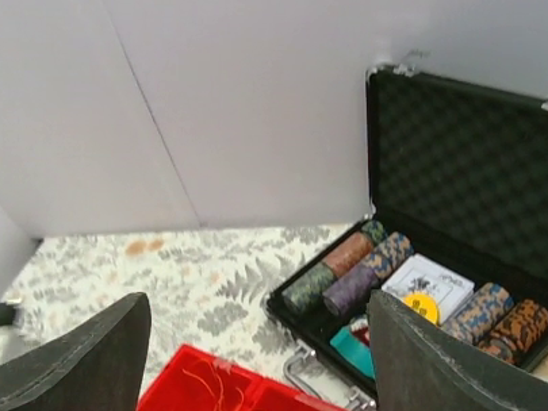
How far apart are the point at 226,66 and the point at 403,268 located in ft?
1.145

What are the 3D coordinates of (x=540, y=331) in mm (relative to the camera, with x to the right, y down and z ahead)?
(276, 131, 545)

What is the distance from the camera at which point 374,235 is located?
2.348ft

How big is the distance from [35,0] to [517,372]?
30.63 inches

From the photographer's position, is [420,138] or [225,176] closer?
[420,138]

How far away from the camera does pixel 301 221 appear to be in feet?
2.814

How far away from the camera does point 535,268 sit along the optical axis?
0.584 m

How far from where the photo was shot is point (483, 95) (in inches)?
21.60

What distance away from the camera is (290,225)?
858mm

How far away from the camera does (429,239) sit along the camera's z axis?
0.686 meters

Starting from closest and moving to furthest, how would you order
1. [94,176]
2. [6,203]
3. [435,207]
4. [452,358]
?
1. [452,358]
2. [435,207]
3. [94,176]
4. [6,203]

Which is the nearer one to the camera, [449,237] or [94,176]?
[449,237]

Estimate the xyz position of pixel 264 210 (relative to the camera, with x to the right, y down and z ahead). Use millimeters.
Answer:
(-16, 8, 862)

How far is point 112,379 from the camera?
0.362ft

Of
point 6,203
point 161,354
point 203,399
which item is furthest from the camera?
point 6,203

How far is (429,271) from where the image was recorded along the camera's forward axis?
65.8cm

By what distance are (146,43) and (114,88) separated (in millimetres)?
97

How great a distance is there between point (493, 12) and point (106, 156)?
0.596 m

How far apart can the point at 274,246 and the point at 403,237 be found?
0.214m

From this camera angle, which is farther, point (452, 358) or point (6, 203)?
point (6, 203)

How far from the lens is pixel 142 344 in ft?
0.456

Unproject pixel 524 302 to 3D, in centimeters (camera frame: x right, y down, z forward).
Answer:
(26.9, 10.4, 56.8)

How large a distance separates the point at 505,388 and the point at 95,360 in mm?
73
